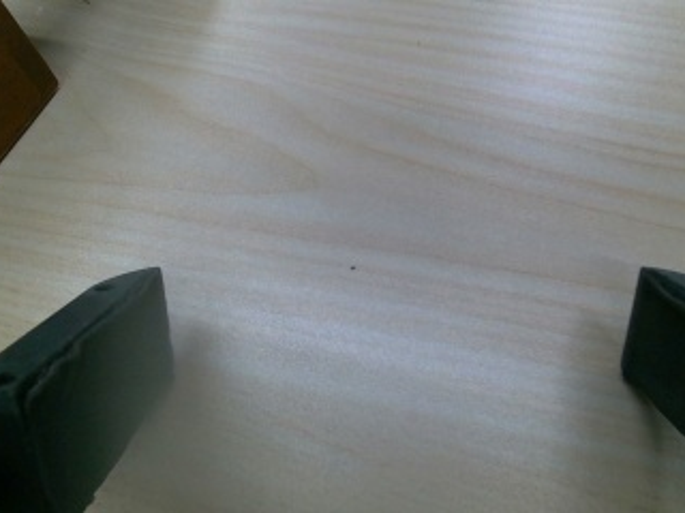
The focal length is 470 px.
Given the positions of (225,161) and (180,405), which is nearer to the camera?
(180,405)

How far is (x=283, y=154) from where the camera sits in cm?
12.3

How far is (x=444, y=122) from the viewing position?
4.96 inches

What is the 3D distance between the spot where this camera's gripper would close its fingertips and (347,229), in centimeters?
1.7

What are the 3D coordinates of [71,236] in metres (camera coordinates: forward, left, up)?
(0.113, 0.065, 0.005)

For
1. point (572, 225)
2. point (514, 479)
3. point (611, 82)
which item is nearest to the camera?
point (514, 479)

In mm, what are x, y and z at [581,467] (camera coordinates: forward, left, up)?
(87, -46, -40)

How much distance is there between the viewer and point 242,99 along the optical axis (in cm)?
13.1

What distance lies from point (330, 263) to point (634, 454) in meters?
0.073

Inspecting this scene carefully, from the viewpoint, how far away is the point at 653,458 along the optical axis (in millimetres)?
88

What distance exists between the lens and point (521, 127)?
0.125 m

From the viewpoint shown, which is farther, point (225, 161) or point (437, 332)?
point (225, 161)

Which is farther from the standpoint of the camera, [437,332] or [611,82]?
[611,82]

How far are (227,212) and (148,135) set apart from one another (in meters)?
0.034

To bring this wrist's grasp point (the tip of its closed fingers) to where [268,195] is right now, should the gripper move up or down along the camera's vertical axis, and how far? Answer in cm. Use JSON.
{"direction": "up", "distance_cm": 2.2}

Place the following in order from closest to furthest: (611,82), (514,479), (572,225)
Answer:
(514,479)
(572,225)
(611,82)

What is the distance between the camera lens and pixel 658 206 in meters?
0.113

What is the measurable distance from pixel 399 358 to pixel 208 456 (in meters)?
0.042

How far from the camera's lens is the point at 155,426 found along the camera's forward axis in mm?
94

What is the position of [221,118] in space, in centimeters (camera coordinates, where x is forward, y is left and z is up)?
(12.8, 3.3, 3.8)

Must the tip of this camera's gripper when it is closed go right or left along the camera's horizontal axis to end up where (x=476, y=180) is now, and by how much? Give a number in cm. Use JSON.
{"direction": "right", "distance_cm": 2.2}

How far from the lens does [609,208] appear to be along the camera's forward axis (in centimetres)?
11.3

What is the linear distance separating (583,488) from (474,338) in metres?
0.034

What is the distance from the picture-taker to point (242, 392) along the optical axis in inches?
3.78

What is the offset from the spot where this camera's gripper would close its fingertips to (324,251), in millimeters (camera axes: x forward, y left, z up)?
(-2, 16, 8)

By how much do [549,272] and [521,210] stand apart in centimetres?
1.7

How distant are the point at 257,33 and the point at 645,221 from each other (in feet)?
0.397
